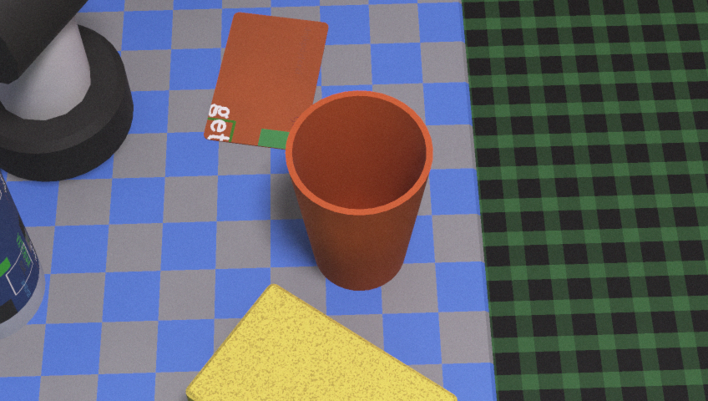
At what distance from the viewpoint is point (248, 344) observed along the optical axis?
62.2 cm

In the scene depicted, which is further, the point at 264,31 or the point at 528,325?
the point at 528,325

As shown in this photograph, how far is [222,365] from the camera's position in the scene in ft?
2.023

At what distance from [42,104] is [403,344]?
215 mm

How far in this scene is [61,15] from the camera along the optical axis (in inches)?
24.55

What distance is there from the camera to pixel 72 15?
0.637 meters

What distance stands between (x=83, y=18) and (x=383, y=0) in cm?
16.9

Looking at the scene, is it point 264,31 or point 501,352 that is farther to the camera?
point 501,352

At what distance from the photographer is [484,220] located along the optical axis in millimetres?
1434

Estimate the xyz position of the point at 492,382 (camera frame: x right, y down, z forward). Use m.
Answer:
(0.066, 0.087, 0.652)

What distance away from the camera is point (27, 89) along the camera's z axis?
665 mm

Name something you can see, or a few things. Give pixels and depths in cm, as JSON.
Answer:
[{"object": "cup", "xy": [359, 172], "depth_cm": 66.9}]

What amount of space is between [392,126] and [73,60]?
163 mm

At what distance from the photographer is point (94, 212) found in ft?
2.298

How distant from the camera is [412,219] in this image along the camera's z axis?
62.9cm

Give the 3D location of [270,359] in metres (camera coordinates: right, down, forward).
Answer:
(-0.038, 0.072, 0.618)

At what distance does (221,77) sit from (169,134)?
1.77 inches
